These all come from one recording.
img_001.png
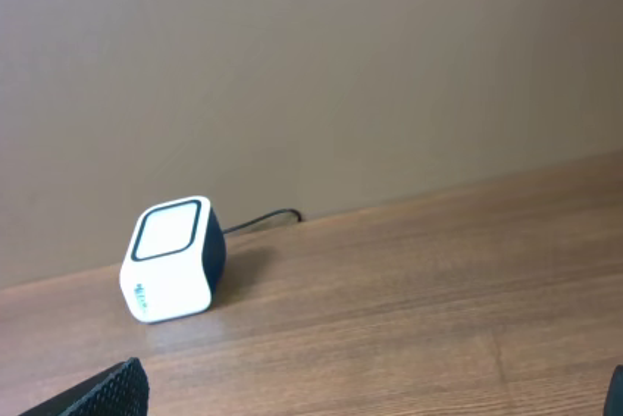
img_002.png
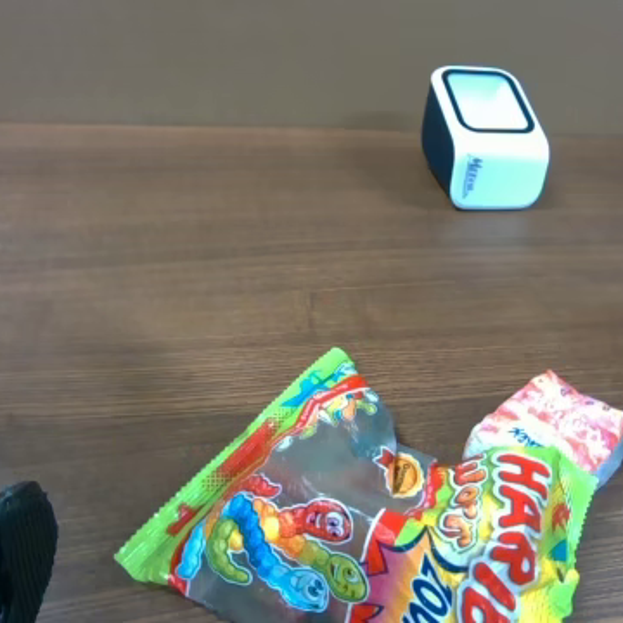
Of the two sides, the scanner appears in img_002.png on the right.
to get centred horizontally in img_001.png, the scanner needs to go right.
